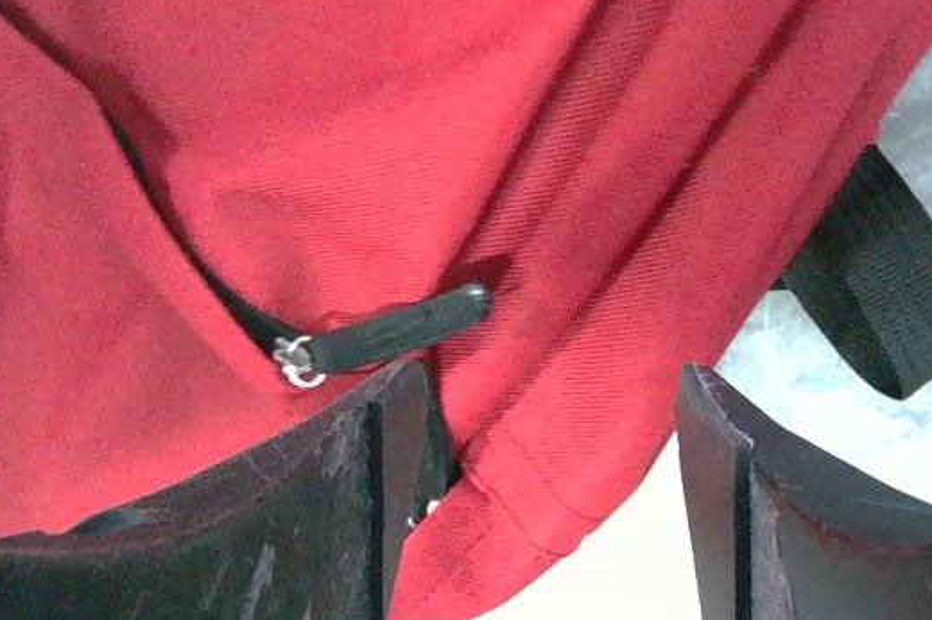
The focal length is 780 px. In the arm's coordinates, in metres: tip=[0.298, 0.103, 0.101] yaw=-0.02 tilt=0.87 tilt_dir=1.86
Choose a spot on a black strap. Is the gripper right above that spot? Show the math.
Black strap: pixel (884, 275)
Spot straight below the gripper: (612, 357)
Error right in the picture ≈ 0.061 m
Error up in the picture ≈ 0.019 m
Picture right, in the arm's axes = (cos(yaw), sin(yaw)) = (cos(-0.02), sin(-0.02)) = (1.000, -0.020)
Picture up, in the arm's axes = (-sin(yaw), cos(yaw)) = (0.020, 1.000)
Move = error right · picture right + error up · picture up = 0.061 · (1.000, -0.020) + 0.019 · (0.020, 1.000) = (0.061, 0.018) m
Target = tip + move = (0.298, 0.103) + (0.061, 0.018) = (0.359, 0.121) m
Distance to move = √(0.061² + 0.018²) = 0.064 m
Lined up (within 0.02 m)? 0.064 ≥ 0.02, so no
